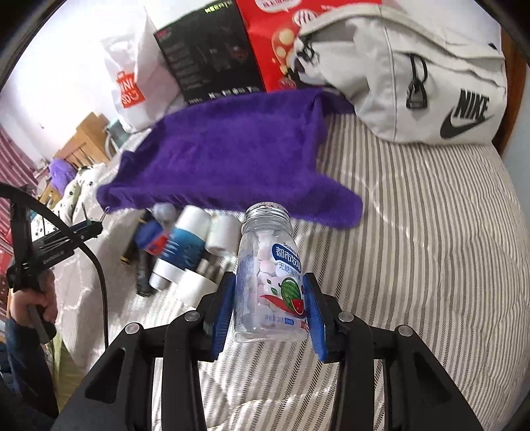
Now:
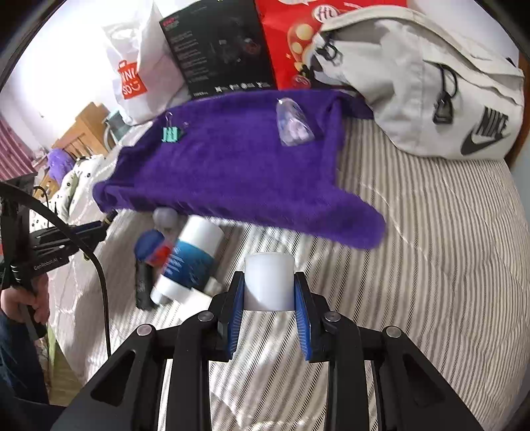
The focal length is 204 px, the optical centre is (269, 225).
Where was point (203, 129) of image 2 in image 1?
[198, 132]
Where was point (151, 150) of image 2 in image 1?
[150, 155]
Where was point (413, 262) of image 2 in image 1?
[395, 240]
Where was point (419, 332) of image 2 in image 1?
[405, 308]
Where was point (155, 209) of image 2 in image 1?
[154, 204]
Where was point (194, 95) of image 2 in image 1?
[189, 102]
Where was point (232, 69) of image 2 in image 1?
[223, 76]
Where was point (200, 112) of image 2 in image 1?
[195, 117]
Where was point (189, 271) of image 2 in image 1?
[184, 254]
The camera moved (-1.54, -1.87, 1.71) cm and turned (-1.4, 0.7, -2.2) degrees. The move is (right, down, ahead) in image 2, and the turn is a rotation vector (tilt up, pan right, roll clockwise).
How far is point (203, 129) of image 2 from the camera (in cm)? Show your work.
In image 1: (198, 132)
Lens distortion: too large to triangulate
Depth: about 30.2 cm
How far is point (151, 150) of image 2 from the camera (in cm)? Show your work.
In image 1: (150, 155)
Lens distortion: too large to triangulate
Depth: about 30.5 cm
